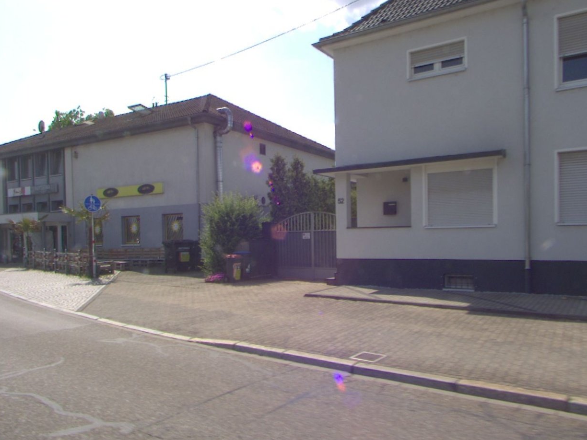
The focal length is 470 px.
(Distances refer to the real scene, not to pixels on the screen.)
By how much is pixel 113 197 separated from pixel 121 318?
17.2 meters

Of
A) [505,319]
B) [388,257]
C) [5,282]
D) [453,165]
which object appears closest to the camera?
[505,319]

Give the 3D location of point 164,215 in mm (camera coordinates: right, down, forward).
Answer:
(-6465, -218, 23591)

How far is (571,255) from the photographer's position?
1041 cm

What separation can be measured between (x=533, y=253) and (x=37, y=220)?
22918 millimetres

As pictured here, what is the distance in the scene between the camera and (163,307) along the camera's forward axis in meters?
10.7

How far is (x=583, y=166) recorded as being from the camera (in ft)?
34.1

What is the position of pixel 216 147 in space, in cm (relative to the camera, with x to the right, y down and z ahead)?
(-372, -334, 2274)

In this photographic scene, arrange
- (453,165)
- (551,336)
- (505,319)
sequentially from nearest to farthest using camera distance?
(551,336)
(505,319)
(453,165)

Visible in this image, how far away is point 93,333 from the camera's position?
807cm

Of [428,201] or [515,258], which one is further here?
[428,201]

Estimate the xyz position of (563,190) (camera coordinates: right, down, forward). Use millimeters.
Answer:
(6038, -621, 10595)

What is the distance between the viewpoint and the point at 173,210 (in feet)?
75.9

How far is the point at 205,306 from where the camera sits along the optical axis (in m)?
10.7

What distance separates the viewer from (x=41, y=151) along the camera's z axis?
28682 millimetres

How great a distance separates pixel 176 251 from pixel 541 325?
48.7 ft

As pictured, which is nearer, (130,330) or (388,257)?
(130,330)

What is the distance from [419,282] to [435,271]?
0.49 meters

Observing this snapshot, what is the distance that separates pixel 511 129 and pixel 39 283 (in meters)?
15.8

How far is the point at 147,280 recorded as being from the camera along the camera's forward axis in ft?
54.1

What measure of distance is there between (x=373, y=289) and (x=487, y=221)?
319 centimetres

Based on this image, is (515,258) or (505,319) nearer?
(505,319)

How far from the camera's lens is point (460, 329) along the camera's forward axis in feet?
24.2
